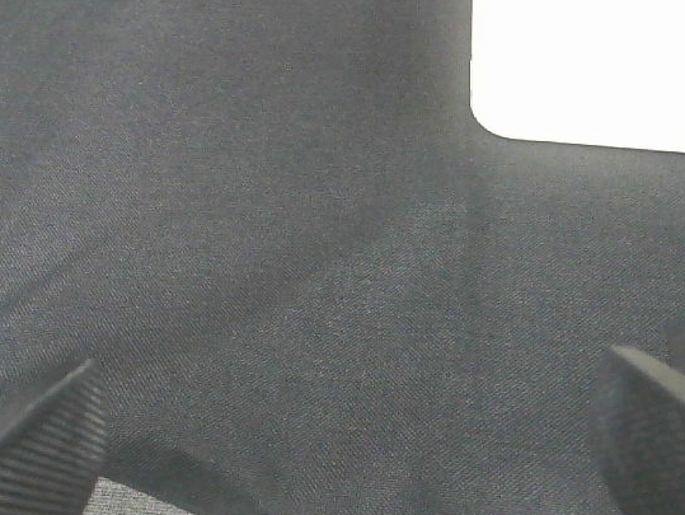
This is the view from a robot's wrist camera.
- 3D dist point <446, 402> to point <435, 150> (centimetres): 17.6
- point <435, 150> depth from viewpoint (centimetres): 43.2
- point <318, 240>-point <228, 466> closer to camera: point <228, 466>
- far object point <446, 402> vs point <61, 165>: point <61, 165>
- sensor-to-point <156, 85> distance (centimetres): 48.4
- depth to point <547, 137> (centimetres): 42.5
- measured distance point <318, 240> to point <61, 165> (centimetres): 19.5
